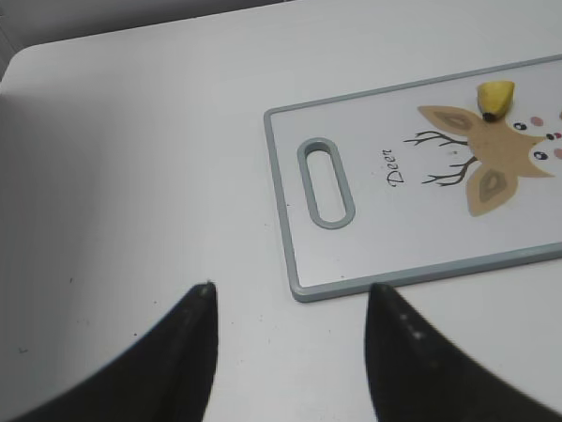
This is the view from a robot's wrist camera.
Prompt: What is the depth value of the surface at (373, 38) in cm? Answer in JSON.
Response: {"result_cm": 55.6}

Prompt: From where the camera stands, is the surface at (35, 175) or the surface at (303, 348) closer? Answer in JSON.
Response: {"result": "surface at (303, 348)"}

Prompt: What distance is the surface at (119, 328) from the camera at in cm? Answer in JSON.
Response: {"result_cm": 36.2}

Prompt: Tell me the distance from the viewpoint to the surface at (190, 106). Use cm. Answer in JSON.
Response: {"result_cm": 51.9}

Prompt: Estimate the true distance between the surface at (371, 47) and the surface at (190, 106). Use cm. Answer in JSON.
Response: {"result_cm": 22.5}

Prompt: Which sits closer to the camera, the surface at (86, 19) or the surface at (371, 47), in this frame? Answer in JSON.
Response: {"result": "surface at (371, 47)"}

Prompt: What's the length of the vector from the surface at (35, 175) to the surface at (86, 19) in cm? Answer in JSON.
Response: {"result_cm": 29.4}

